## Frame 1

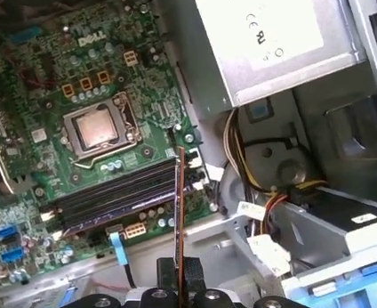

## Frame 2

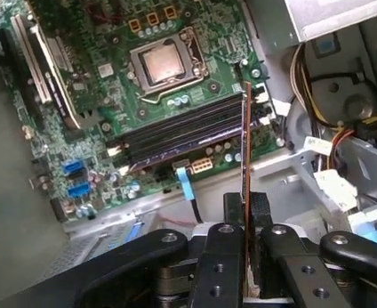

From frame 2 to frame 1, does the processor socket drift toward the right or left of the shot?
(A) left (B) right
A
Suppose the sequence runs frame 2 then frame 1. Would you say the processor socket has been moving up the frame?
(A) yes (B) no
B
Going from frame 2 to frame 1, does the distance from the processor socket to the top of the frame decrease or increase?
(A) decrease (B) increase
B
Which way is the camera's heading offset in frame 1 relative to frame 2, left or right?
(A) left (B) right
B
